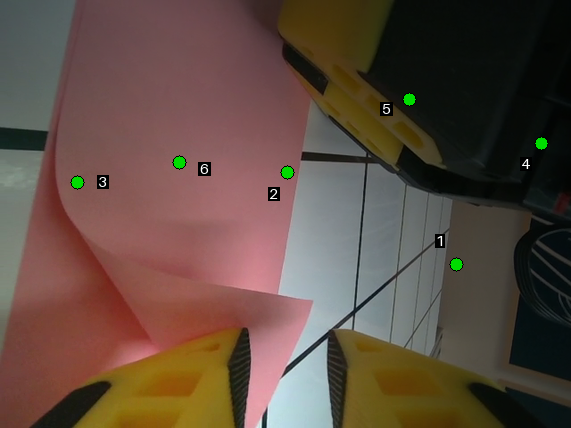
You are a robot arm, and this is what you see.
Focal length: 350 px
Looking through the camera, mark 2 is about 147 mm away.
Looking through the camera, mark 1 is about 624 mm away.
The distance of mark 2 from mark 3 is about 85 mm.
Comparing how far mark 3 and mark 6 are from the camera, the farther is mark 6.
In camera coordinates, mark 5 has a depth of 82 mm.
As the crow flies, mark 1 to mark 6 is 631 mm.
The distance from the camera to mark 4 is 89 mm.
